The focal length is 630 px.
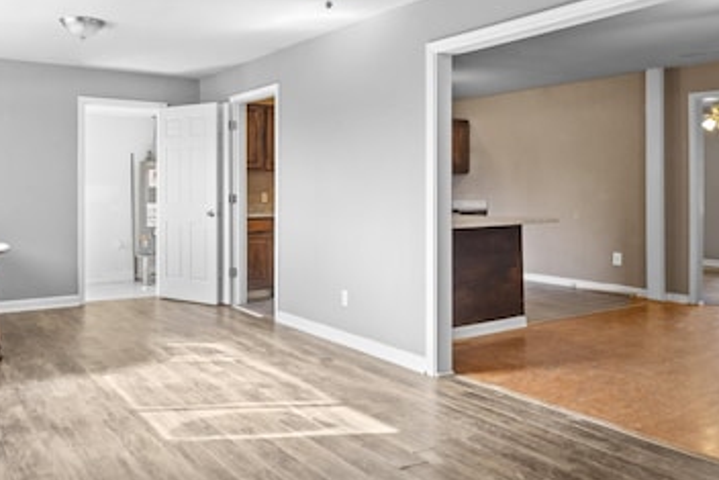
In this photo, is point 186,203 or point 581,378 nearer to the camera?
point 581,378

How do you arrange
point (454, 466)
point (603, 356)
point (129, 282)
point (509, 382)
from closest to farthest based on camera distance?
point (454, 466) < point (509, 382) < point (603, 356) < point (129, 282)

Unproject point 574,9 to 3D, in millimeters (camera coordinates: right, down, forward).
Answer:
(1013, -1114, 3117)

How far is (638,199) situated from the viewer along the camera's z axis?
23.3ft

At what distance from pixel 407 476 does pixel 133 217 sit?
580 cm

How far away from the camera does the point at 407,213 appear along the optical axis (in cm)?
410

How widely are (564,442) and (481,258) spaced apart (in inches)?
88.8

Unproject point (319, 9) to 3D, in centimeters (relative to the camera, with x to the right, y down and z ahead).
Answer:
(-27, -153, 405)

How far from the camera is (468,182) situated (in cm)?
880

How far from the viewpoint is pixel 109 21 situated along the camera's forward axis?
412 centimetres

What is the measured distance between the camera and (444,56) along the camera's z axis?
388 cm

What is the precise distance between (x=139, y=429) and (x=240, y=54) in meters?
3.47

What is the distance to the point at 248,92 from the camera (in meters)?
5.67

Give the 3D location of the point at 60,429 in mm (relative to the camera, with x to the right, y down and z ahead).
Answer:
(-1412, 893, 2886)

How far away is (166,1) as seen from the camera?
3737 mm

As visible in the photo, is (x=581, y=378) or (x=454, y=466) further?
(x=581, y=378)

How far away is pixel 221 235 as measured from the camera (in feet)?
19.8

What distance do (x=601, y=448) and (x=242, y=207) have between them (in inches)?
151

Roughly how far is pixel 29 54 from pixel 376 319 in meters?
3.69

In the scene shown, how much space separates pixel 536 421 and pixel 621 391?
2.67 ft

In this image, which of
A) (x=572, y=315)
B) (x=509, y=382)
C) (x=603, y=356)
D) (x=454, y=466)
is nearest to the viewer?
(x=454, y=466)

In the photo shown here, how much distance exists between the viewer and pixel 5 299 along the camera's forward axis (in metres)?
5.33

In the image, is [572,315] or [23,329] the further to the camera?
[572,315]
